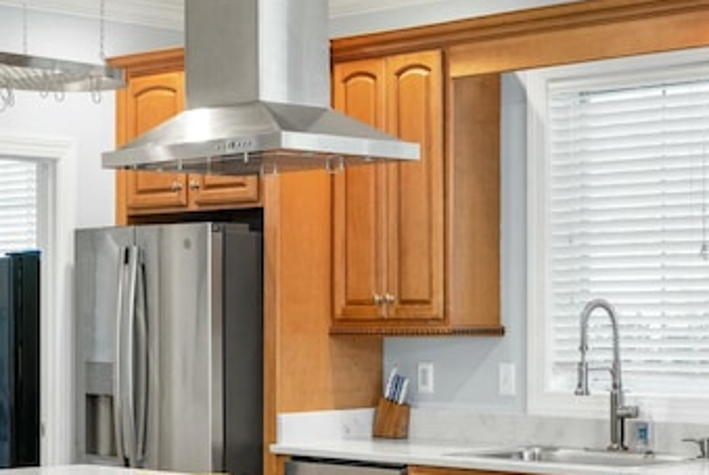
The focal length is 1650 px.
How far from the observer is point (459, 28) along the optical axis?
595 centimetres

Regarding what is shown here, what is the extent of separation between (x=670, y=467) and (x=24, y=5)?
10.4 feet

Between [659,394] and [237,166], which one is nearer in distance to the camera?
[237,166]

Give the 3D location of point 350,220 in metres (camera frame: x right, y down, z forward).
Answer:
(-0.02, -0.06, 6.29)

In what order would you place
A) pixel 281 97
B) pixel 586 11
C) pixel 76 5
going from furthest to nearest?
pixel 76 5, pixel 586 11, pixel 281 97

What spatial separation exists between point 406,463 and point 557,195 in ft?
3.95

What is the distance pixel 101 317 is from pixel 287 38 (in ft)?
7.19

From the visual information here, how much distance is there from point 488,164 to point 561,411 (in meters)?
0.96

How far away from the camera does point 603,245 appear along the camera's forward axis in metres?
6.04

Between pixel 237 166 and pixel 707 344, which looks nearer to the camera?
pixel 237 166

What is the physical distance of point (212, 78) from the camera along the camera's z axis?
183 inches

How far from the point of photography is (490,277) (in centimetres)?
621

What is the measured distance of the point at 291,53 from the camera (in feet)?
15.2

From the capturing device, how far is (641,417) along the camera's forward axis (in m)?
5.78

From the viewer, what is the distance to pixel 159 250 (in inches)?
244

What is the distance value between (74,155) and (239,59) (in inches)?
89.3

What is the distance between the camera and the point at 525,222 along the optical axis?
20.4 feet

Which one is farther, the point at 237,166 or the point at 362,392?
the point at 362,392

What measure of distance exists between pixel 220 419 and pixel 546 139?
160cm

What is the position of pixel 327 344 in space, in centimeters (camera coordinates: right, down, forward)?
(-10, 41, 631)

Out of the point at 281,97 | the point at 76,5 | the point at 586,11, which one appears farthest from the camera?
the point at 76,5

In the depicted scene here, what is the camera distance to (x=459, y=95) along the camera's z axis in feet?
19.9

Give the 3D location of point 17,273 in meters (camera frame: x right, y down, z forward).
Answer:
(-1.41, 0.15, 6.83)
